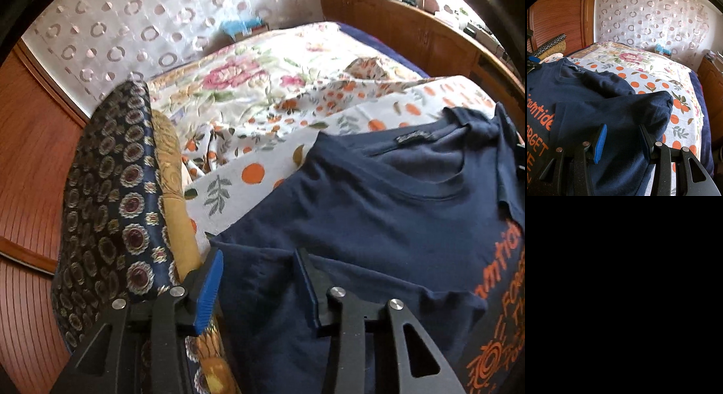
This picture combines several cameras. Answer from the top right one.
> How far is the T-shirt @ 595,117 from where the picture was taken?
approximately 0.132 m
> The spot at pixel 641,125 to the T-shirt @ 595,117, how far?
approximately 0.067 m
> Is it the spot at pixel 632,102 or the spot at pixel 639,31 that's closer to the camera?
the spot at pixel 632,102
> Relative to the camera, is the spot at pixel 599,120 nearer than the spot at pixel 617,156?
no
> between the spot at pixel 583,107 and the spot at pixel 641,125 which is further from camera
the spot at pixel 583,107
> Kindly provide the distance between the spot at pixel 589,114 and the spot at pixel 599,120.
approximately 0.020 m
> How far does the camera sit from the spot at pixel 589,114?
approximately 0.135 m
